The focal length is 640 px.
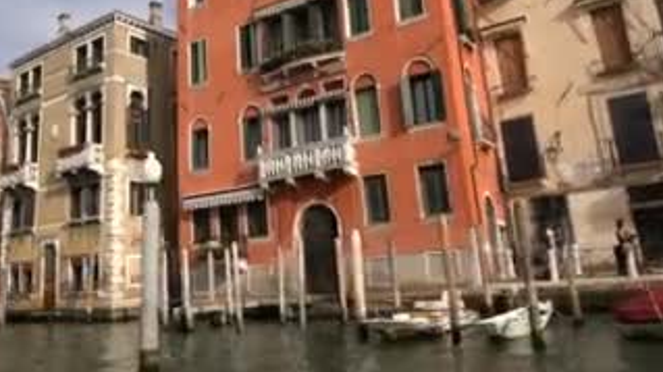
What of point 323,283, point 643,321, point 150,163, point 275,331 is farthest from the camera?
point 323,283

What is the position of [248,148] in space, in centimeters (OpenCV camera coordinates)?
(-260, -118, 1970)

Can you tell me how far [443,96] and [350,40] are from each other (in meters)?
3.44

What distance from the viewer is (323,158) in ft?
57.8

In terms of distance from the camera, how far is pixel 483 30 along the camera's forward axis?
1911 cm

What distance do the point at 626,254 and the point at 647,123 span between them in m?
4.40

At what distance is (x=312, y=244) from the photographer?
18.2 meters

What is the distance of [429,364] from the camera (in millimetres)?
9319

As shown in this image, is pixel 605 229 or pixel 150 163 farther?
pixel 605 229

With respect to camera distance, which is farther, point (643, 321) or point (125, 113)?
point (125, 113)

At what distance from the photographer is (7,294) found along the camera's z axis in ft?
80.1

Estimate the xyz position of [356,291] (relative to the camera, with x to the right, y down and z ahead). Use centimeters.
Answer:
(50, 223, 1401)

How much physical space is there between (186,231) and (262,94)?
16.4ft

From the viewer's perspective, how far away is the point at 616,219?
16790mm

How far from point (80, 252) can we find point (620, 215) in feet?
57.2

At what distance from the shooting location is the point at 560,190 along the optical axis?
1757 cm

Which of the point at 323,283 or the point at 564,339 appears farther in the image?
the point at 323,283

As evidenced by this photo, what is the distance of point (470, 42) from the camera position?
18.1m

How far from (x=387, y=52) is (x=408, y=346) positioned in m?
8.91

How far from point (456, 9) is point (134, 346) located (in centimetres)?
1192

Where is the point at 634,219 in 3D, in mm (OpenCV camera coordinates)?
(7464, 769, 16622)

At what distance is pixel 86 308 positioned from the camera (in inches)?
866

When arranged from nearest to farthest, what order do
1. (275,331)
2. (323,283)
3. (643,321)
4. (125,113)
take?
(643,321) < (275,331) < (323,283) < (125,113)
